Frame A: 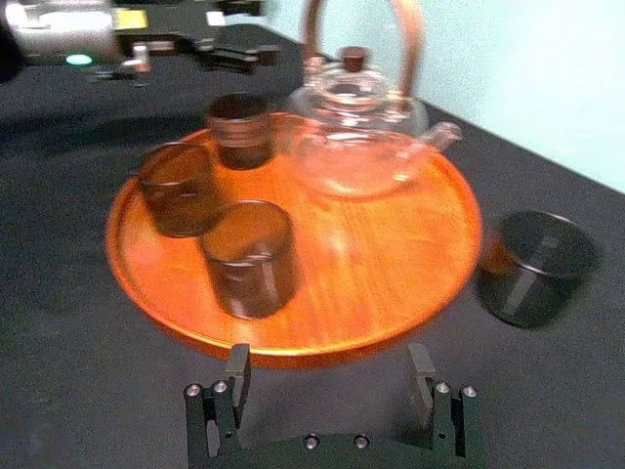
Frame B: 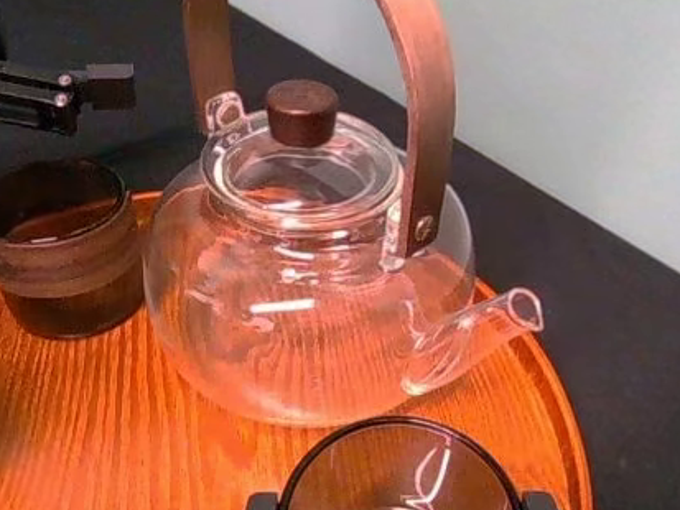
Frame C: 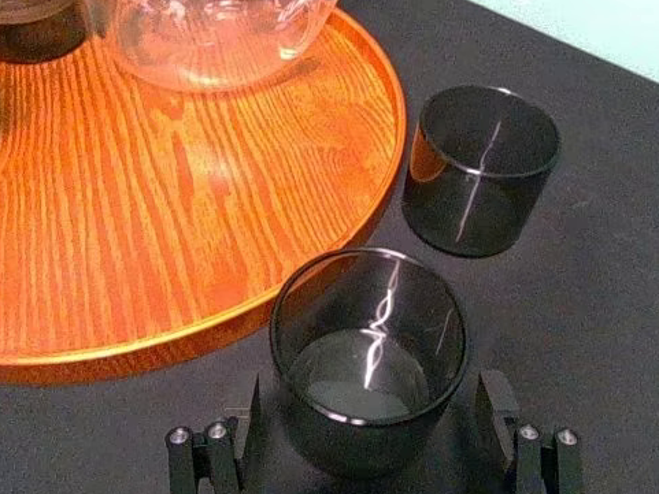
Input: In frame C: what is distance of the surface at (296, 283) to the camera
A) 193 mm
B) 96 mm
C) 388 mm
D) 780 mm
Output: A
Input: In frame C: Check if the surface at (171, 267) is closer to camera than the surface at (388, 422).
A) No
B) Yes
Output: A
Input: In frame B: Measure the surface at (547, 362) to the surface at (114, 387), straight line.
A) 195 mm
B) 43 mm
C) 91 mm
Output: A
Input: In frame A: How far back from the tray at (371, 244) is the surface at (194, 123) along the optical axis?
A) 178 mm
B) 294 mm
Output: A
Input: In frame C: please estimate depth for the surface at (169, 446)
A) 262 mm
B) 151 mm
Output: B
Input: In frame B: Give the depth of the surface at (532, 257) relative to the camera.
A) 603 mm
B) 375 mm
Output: B
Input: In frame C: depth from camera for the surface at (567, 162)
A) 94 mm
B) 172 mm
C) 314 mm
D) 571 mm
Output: C
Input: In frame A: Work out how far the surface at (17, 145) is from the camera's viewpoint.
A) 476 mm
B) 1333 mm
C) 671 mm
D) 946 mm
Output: A
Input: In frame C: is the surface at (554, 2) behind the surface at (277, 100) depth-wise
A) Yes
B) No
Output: A
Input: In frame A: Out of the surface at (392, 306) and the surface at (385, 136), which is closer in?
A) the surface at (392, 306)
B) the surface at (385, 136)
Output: A
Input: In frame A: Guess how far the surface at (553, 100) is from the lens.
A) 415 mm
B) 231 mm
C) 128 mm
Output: A
